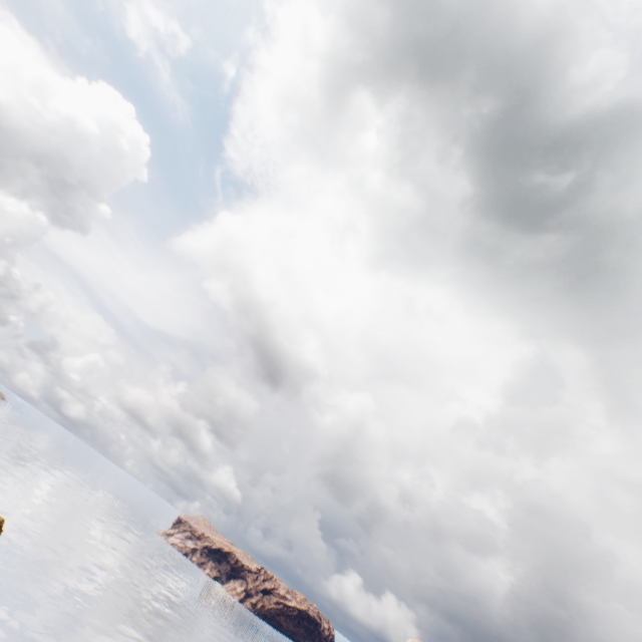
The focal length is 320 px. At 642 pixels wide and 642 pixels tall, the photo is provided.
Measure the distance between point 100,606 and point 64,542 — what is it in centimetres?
2432

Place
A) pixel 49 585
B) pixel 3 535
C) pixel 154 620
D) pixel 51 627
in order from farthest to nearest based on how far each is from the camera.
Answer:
1. pixel 154 620
2. pixel 3 535
3. pixel 49 585
4. pixel 51 627

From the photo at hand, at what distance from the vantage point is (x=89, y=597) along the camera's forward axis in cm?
5956

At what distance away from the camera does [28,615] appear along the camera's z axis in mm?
44219

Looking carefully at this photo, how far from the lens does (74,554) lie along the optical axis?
72.4m

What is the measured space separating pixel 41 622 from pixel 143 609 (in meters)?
33.5

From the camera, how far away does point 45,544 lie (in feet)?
221

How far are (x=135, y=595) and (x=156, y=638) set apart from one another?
1621 cm

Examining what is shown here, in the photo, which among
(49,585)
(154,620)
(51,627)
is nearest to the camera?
(51,627)

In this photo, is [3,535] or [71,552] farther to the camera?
[71,552]

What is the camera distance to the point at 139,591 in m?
78.1

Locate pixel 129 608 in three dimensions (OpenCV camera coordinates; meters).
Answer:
(-39.55, 59.48, 66.44)

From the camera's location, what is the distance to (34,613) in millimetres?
45406

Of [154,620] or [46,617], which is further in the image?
[154,620]

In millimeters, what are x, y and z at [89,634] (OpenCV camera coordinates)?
(-35678, 48370, 49531)

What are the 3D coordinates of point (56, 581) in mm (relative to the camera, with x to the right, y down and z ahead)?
(-46910, 46198, 56969)

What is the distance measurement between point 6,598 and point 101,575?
33672mm

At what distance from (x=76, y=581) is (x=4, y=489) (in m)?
37.1

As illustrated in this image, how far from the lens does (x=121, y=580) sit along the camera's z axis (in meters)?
76.9

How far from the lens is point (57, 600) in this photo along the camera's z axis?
52.0 metres

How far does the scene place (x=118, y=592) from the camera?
229 feet

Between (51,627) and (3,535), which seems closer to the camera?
(51,627)

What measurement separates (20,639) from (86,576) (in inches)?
1286
